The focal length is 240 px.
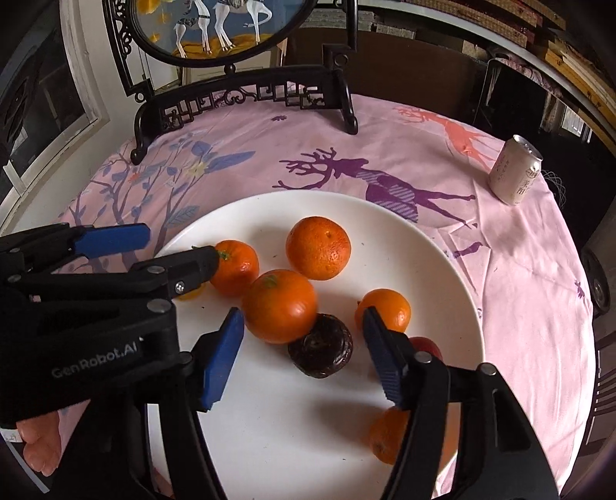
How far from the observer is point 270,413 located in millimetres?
128

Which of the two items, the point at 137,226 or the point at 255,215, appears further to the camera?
the point at 255,215

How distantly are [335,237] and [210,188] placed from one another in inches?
6.79

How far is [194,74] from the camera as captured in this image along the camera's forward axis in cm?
93.9

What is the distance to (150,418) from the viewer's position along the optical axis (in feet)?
0.34

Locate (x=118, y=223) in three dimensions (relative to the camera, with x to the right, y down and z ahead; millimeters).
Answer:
(-246, -37, 240)

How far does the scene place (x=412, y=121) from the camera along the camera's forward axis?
0.35 meters

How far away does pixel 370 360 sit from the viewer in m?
0.15

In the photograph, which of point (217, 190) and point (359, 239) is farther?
point (217, 190)

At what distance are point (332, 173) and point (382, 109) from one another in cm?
24.9

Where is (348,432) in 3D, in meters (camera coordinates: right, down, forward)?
(0.028, 0.118, 0.119)

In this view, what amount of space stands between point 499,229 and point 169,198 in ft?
1.32

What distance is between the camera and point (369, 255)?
188 millimetres

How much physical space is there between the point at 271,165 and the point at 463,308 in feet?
0.81

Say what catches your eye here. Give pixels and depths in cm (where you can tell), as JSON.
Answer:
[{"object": "dark wrinkled fruit", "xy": [320, 350], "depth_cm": 13.2}, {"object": "red fruit", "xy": [425, 346]}]

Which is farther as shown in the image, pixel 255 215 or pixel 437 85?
pixel 437 85

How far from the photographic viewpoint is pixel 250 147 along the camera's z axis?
0.981 ft

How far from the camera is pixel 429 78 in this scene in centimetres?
64.2
